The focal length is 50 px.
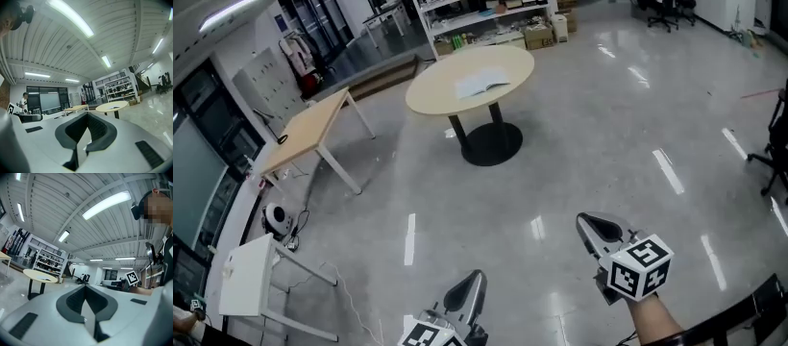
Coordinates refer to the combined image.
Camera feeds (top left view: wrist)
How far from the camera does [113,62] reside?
226.0cm

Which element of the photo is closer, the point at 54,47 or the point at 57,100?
the point at 54,47

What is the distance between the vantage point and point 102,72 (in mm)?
4244

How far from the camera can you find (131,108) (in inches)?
79.37

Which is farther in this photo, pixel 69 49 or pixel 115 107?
pixel 69 49

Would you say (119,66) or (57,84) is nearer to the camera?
(119,66)

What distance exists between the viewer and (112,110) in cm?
99.2

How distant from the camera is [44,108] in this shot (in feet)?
10.214

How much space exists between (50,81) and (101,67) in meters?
4.039

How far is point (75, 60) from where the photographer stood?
7.309ft

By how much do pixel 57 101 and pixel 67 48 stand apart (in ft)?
13.810

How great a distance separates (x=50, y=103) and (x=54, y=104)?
0.323m

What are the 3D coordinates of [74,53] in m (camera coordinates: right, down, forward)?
(-0.496, -1.308, 1.817)

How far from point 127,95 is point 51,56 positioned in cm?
454.3

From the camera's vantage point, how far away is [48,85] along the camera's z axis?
3.769 meters

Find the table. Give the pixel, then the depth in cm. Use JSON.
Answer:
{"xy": [106, 108], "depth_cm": 131.3}

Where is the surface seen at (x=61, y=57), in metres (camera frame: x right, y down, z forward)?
(-1.047, -1.184, 1.862)

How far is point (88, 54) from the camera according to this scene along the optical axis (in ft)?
6.623
